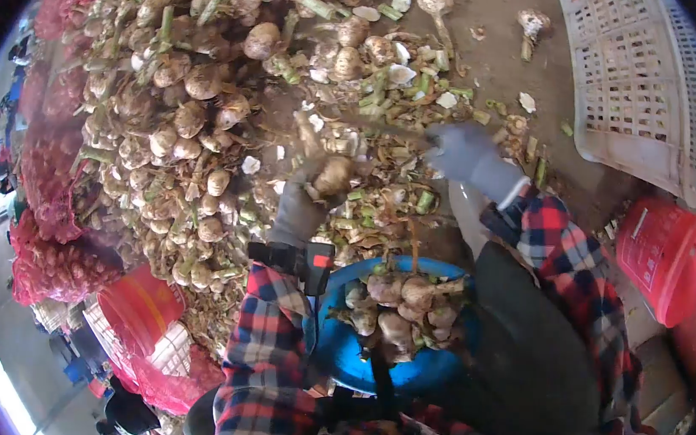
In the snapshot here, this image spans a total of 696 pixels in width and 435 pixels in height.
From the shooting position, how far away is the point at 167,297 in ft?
2.004

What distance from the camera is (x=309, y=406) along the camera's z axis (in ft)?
0.730

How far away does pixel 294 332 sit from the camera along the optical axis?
0.966 ft

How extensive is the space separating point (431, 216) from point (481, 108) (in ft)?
0.705

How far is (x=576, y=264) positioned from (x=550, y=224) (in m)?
0.061

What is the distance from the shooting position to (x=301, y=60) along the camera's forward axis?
40.0 cm

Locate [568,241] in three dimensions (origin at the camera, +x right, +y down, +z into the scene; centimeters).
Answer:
(23.4, 2.3, 20.1)

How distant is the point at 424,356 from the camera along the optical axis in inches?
21.17

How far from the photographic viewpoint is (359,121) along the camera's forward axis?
414mm

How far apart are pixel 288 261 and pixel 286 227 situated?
0.043 metres

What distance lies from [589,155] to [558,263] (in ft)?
1.059

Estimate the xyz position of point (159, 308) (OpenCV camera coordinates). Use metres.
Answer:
(-0.546, 0.254, 0.567)

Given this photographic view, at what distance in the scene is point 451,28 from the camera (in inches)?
13.17

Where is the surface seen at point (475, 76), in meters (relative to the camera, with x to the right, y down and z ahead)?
(0.215, -0.243, 0.356)

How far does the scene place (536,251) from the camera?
0.743ft

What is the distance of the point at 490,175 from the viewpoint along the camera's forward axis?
10.53 inches

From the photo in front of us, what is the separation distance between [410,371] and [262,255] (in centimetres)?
46.0
